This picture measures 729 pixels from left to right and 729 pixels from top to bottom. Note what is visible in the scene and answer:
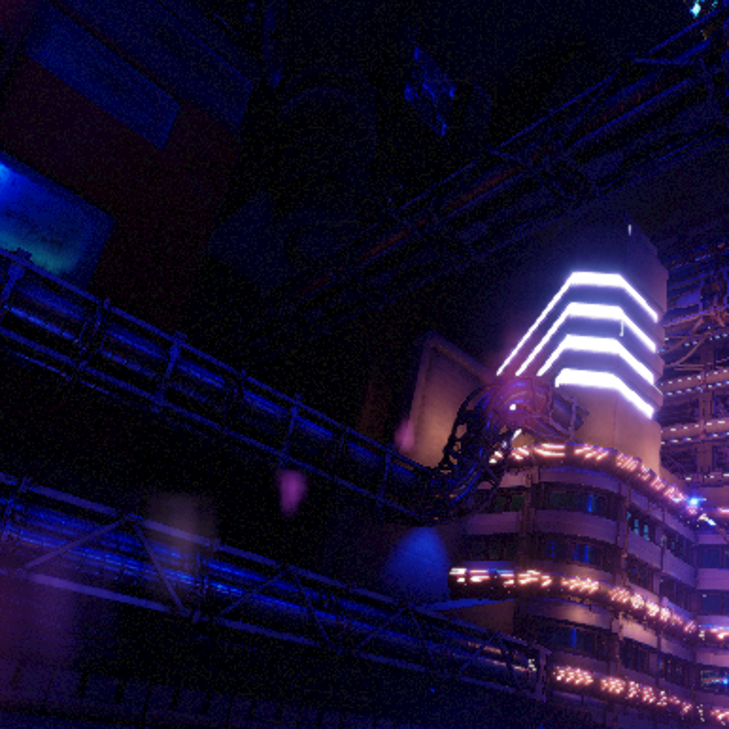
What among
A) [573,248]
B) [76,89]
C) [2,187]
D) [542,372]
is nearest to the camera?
[2,187]

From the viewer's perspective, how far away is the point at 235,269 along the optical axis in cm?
5185

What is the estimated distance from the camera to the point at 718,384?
51656 mm

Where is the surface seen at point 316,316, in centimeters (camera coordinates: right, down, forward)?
(-236, -210, 3036)

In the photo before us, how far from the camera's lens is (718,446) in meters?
49.7

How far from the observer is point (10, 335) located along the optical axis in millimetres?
17233

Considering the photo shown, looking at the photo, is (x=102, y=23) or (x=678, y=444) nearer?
(x=102, y=23)

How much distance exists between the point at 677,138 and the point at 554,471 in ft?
68.9

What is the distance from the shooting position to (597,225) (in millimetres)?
44275

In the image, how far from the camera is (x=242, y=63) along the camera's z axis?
3943cm

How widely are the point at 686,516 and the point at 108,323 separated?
3723 centimetres

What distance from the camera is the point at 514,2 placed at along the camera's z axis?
65.3 meters

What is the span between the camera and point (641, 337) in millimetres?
42930

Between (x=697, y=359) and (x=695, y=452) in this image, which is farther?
(x=697, y=359)

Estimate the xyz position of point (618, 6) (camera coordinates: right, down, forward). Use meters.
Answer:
(24.44, -33.56, 64.85)

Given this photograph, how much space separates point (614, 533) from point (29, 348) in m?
30.0

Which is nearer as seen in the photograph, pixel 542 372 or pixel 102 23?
pixel 102 23

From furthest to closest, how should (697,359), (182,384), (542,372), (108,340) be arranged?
(697,359)
(542,372)
(182,384)
(108,340)

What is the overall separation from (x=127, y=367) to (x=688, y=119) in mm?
17917

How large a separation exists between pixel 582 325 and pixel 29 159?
32.3 m

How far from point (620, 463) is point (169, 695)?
92.0ft

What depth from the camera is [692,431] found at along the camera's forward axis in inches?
2000

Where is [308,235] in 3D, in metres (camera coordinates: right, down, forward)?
(-3.63, -8.00, 41.11)
